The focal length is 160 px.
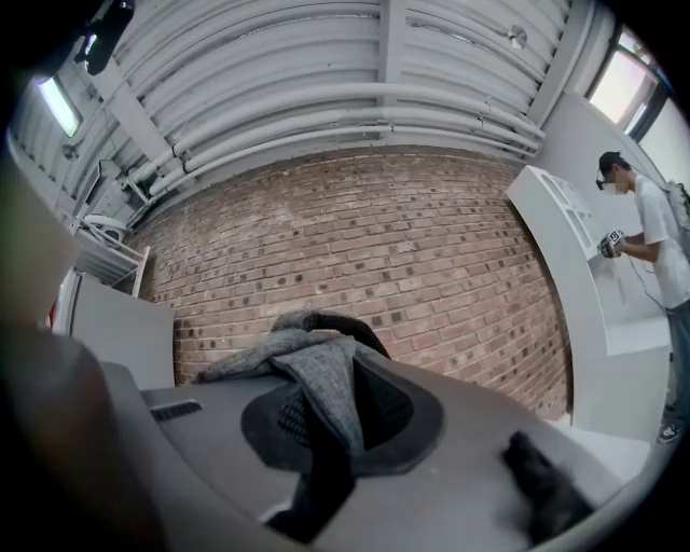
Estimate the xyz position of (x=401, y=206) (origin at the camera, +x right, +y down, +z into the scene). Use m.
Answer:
(0.293, -0.376, 0.820)

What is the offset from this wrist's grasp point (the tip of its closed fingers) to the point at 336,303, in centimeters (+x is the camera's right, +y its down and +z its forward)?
(-3.6, 5.9, 54.1)

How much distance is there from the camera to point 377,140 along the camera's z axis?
1096 millimetres

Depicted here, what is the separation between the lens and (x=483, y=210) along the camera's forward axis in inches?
31.85

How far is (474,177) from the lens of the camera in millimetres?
934

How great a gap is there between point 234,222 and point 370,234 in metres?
0.803

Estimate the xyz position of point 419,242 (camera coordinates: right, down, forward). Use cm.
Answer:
(34.7, -16.2, 73.6)

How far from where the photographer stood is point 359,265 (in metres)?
0.703

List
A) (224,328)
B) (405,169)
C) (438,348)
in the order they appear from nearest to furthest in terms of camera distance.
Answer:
(438,348) < (224,328) < (405,169)

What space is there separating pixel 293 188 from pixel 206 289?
2.523ft

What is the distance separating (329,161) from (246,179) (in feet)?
2.080

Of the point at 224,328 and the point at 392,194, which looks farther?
the point at 392,194

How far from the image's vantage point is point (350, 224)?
784 millimetres

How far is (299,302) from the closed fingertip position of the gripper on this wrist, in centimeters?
58.5

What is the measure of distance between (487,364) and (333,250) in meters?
0.860

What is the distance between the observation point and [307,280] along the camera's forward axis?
2.254 feet

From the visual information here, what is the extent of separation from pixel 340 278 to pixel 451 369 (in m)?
0.591

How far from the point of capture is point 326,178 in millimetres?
929

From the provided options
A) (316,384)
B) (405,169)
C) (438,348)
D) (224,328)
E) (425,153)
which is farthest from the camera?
(425,153)

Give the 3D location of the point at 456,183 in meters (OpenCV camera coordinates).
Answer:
(0.739, -0.624, 0.897)

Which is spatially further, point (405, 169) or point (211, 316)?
point (405, 169)

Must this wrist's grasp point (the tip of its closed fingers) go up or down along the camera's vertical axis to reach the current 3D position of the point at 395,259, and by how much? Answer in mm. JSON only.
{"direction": "up", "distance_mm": 126}

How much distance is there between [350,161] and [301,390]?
1.260 m

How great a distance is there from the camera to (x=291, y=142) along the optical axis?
39.02 inches

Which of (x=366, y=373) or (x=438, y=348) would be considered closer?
(x=366, y=373)

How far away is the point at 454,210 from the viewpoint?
2.646 ft

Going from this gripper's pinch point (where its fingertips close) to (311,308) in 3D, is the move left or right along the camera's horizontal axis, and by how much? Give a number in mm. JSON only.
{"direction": "left", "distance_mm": 141}
